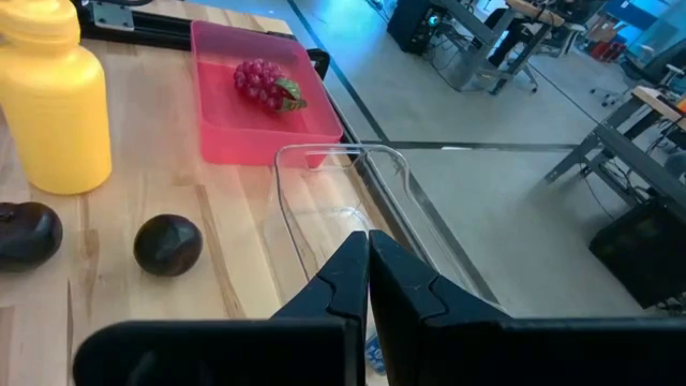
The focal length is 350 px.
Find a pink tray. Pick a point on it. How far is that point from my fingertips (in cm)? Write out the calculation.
Where the fingertips would meet: pixel (375, 249), depth ~ 10.9 cm
Pink tray: pixel (247, 133), depth ~ 41.5 cm
Ahead = object depth - fingertip depth = 41.5 - 10.9 = 30.6 cm
Right of the fingertips ~ -12.3 cm
Down from the fingertips ~ -8.5 cm
Total distance = sqrt(ahead**2 + right**2 + down**2) = sqrt(30.6**2 + (-12.3)**2 + (-8.5)**2) = 34.1 cm
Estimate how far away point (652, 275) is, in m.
2.006
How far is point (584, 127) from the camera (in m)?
3.777
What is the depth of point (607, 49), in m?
4.777
